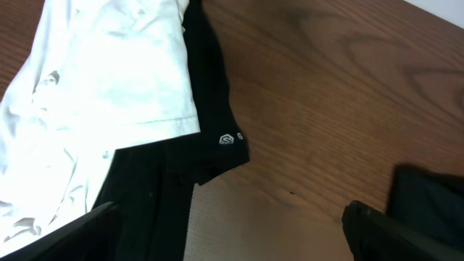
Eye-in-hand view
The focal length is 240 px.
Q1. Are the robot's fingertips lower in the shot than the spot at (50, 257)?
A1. no

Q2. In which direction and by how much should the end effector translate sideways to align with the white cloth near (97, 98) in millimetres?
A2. left 158

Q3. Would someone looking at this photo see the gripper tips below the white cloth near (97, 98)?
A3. yes

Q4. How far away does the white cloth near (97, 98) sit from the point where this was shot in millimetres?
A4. 271

